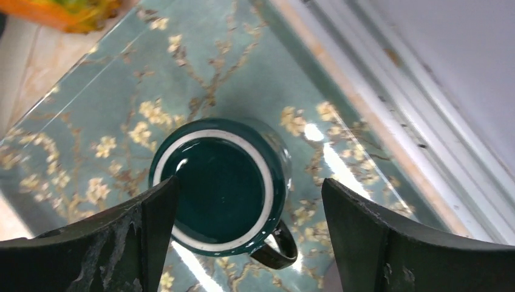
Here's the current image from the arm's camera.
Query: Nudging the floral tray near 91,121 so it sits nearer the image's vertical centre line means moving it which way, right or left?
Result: right
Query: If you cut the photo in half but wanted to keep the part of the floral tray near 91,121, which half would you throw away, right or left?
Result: right
